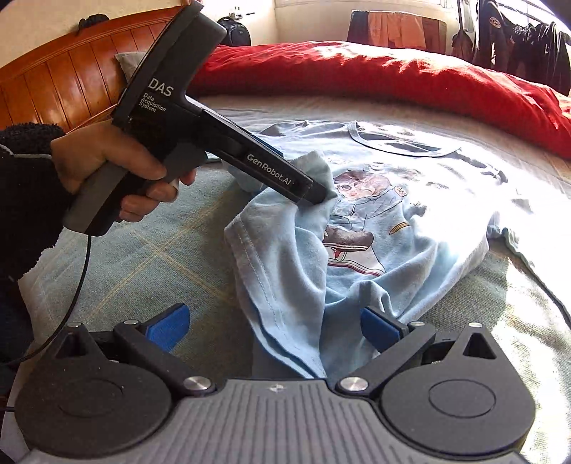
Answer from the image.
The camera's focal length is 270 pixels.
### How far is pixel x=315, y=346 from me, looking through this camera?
15.0cm

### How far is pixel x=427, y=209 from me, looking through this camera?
23.9cm

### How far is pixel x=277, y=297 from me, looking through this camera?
16.2cm

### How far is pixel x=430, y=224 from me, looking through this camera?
22.4cm

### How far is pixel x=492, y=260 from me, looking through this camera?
18.7cm

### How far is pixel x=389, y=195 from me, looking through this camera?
25.5cm

